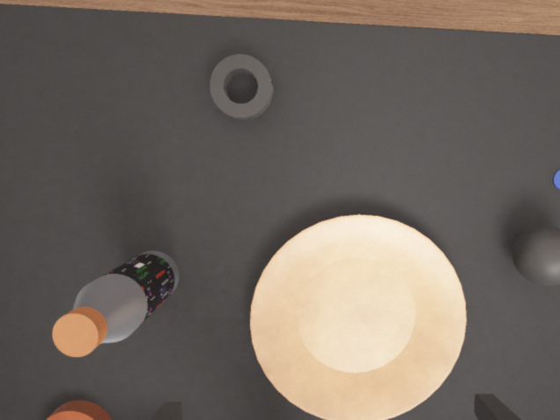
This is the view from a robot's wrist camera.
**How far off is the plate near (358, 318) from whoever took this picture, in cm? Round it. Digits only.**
41

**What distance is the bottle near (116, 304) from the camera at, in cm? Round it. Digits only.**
30

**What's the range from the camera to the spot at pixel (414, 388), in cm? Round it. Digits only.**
41

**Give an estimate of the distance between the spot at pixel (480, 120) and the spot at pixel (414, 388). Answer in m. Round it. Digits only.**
0.28

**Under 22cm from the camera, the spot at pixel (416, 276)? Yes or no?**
No

